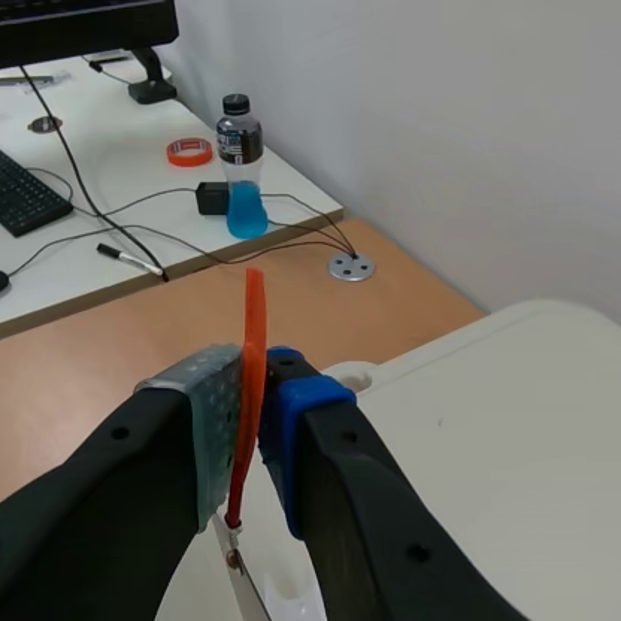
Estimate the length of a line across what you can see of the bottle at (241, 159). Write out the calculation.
Real span: about 22.8 cm
Edges: (237, 94), (246, 237)
Span in the image = sqrt((246 - 237)^2 + (237 - 94)^2) = 143 px
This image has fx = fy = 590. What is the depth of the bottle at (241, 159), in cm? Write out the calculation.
Distance = focal length * real span / span in the image = 590 * 22.8 / 143 = 94.1 cm
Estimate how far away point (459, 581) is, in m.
0.06
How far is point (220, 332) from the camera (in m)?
0.84
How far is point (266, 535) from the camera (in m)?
0.37
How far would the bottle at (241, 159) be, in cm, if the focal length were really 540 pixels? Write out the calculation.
Distance = focal length * real span / span in the image = 540 * 22.8 / 143 = 86.1 cm
